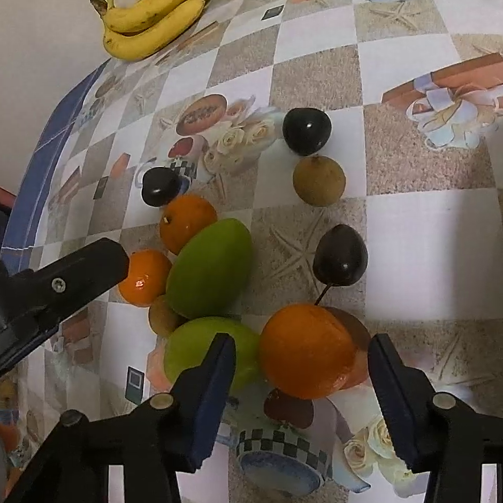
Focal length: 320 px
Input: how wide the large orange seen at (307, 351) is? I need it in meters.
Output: 0.039 m
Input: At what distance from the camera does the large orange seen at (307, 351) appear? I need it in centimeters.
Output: 11.5 cm
